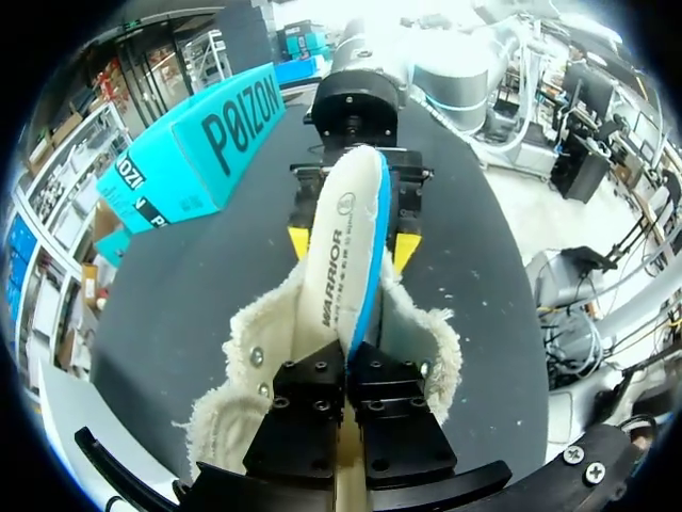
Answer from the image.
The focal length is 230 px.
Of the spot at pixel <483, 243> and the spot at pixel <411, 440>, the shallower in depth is the spot at pixel <411, 440>.
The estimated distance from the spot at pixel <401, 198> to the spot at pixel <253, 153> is 32.4 centimeters.
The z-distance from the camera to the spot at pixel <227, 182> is 29.8 centimeters.
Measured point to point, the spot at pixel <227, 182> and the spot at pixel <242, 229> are 10.3 centimeters apart.
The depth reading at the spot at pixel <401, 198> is 18.5 centimeters.
